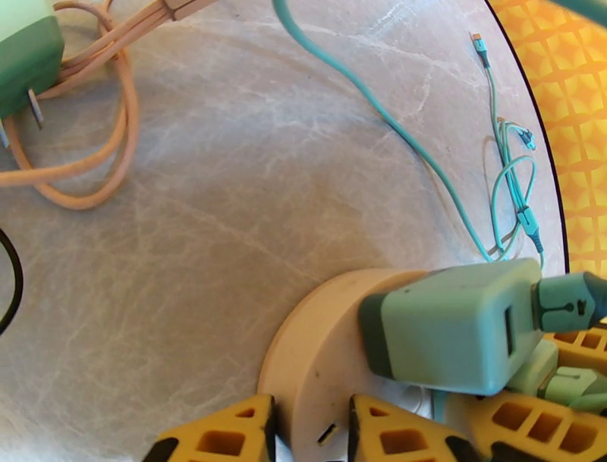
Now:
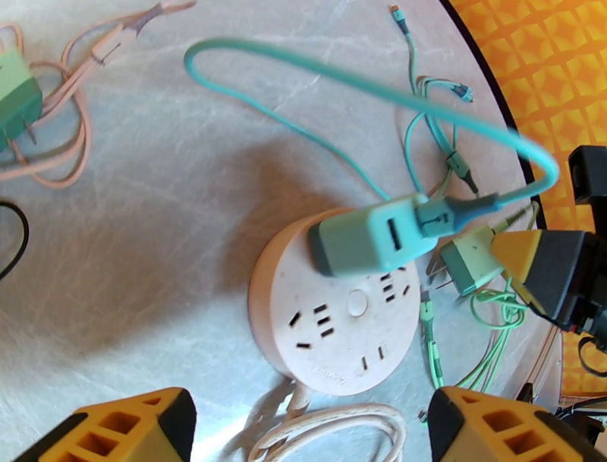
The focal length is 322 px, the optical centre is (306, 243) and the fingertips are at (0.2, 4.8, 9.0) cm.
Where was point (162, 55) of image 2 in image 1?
[248, 31]
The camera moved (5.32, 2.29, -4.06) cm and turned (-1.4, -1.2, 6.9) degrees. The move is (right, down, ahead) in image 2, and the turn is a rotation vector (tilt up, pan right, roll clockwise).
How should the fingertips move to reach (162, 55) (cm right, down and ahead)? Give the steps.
Same point in image 1: (248, 31)
Lens distortion: too large to triangulate
Depth ≈ 15.0 cm
Right of the camera ≈ -8.6 cm
Down from the camera ≈ -11.2 cm
From the fingertips = (right, down, depth) - fingertips = (-8.6, -11.2, 15.0) - (0.2, 4.8, 9.0) = (-8.8, -16.0, 6.0) cm
Between the fingers? no
